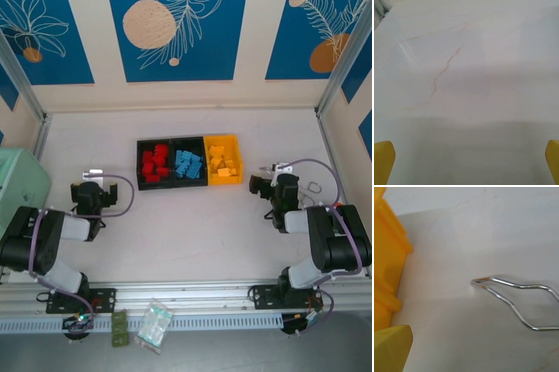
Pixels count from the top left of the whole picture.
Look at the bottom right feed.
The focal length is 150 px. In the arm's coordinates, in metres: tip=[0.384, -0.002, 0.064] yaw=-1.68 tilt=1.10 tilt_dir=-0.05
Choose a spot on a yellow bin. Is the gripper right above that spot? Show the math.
Yellow bin: at (380, 264)
Going straight down, the gripper lands at: (492, 350)
Gap right in the picture ~ -0.109 m
Gap up in the picture ~ 0.071 m
Picture right, in the arm's axes = (cos(yaw), sin(yaw)) = (cos(-1.68), sin(-1.68)) = (-0.109, -0.994)
Picture up, in the arm's axes = (-sin(yaw), cos(yaw)) = (0.994, -0.109)
Move = gap right * picture right + gap up * picture up = -0.109 * (-0.109, -0.994) + 0.071 * (0.994, -0.109) = (0.082, 0.101) m
Target = tip + move = (0.384, -0.002) + (0.082, 0.101) = (0.466, 0.099) m
Distance to move = sqrt(0.082**2 + 0.101**2) = 0.130 m
Lined up (within 0.02 m)? 0.130 >= 0.02, so no
